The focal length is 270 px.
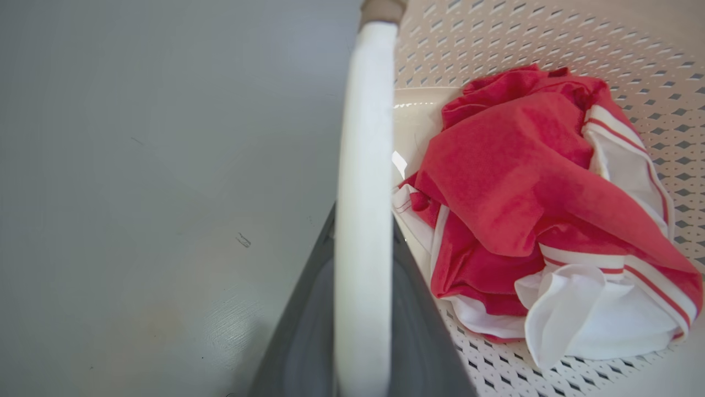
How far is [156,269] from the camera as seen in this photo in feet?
0.95

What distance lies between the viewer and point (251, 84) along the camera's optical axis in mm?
301

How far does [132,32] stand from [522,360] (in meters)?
0.55

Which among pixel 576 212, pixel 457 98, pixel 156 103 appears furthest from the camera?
pixel 156 103

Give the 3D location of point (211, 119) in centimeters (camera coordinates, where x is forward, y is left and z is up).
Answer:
(32.0, 16.7, 8.4)

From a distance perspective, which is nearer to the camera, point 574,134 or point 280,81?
point 574,134

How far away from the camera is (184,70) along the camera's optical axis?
12.52 inches

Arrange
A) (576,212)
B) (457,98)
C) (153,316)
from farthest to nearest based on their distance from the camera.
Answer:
1. (153,316)
2. (457,98)
3. (576,212)

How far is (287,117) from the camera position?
28.6 cm

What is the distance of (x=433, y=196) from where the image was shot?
0.18 metres

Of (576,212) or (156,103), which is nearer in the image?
(576,212)

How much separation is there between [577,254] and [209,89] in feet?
1.25

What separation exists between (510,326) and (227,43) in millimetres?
391

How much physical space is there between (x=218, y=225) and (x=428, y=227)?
8.89 inches

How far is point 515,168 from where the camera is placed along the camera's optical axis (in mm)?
151

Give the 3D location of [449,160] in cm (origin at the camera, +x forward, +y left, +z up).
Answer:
(17.1, -6.3, 1.8)

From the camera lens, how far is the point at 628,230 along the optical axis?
0.14 m

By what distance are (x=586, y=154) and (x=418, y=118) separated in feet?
0.35

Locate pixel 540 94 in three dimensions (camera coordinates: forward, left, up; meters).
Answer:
(0.164, -0.118, 0.060)

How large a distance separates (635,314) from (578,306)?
44 millimetres

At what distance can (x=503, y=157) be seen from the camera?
6.03 inches

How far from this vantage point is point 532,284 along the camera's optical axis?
0.17 meters

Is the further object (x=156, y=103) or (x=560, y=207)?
(x=156, y=103)
